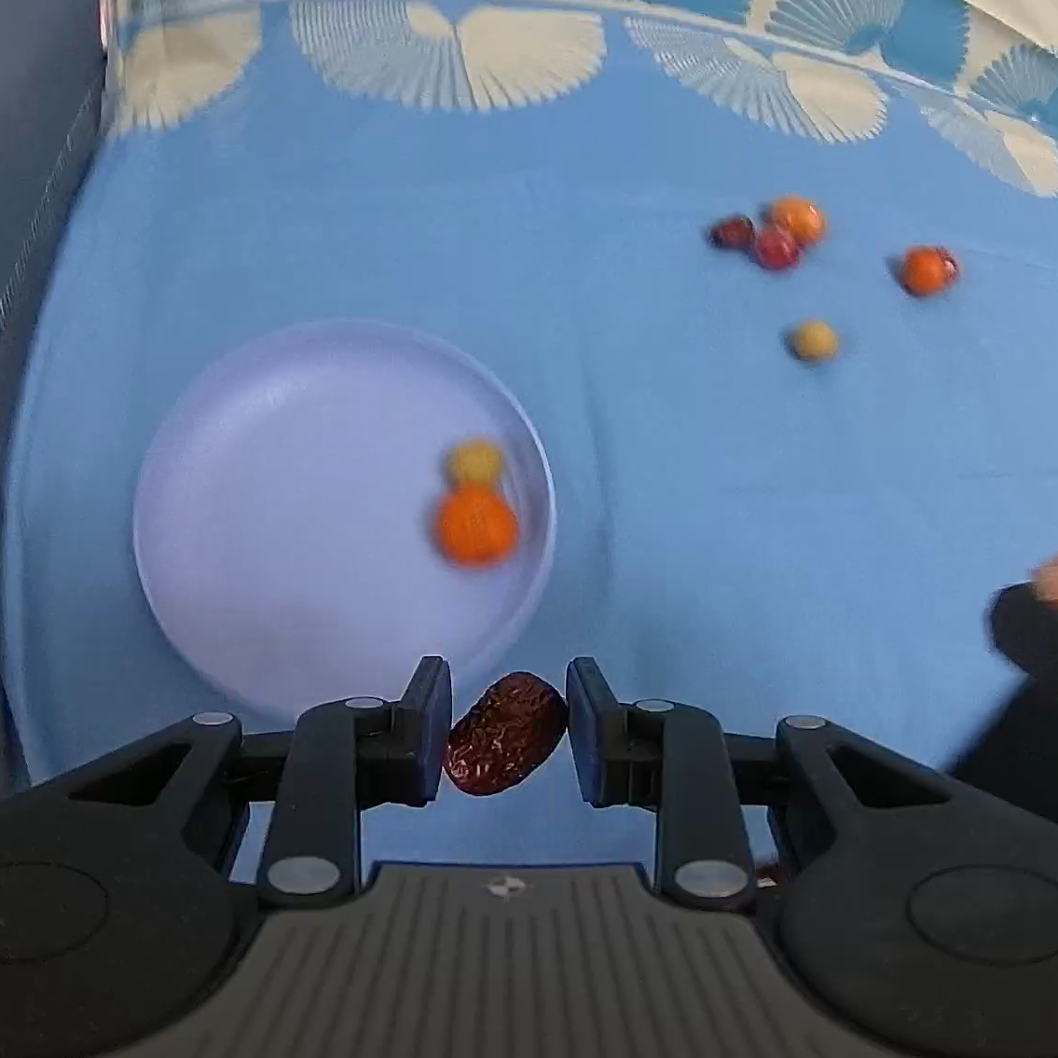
Input: Would you mind estimating how wide the wrinkled dark-red date is? [inches]
Output: 0.8 in
Input: Of the pale blue plate and the wrinkled dark-red date, which one is farther from the camera?
(1) the wrinkled dark-red date
(2) the pale blue plate
Output: (2)
